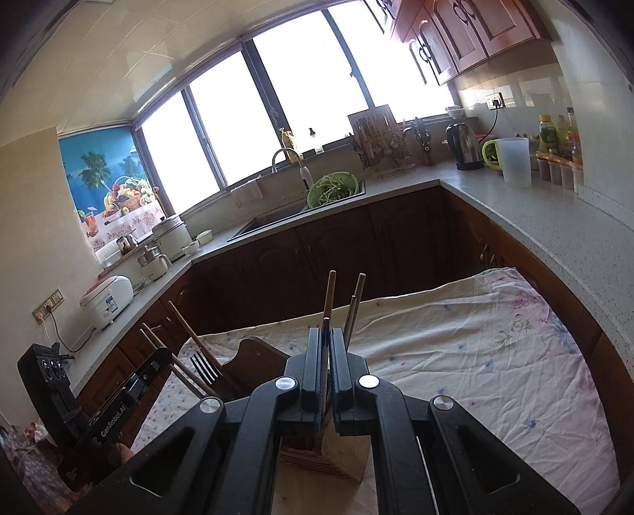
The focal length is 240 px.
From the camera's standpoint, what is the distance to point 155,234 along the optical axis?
1474mm

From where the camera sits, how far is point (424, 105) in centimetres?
129.7

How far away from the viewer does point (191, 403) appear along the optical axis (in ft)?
1.255

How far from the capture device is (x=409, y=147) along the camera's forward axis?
1211 millimetres

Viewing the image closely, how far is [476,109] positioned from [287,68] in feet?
4.437

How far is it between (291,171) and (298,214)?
1.637 feet

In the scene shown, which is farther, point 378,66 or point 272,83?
point 272,83

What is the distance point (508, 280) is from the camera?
0.341 m

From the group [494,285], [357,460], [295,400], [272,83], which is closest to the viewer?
[295,400]

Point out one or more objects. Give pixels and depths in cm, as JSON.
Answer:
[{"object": "dark L-shaped counter", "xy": [515, 214], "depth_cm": 44.1}, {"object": "plastic jug", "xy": [515, 161], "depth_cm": 53.3}, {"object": "kettle", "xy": [463, 147], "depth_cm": 86.4}, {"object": "fork", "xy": [201, 365], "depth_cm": 22.7}, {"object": "holder", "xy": [340, 452], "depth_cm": 16.2}]

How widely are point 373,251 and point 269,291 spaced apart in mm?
622

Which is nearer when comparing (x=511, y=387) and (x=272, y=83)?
(x=511, y=387)

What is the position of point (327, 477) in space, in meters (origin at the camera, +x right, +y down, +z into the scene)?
(0.006, 0.240, 0.209)

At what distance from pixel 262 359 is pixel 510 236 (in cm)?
57.5

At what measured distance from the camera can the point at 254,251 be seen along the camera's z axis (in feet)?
4.065

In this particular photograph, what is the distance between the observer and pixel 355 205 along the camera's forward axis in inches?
41.08

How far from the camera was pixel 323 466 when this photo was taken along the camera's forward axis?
165 mm

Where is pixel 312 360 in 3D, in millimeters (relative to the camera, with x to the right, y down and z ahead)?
(-4, 36, 94)
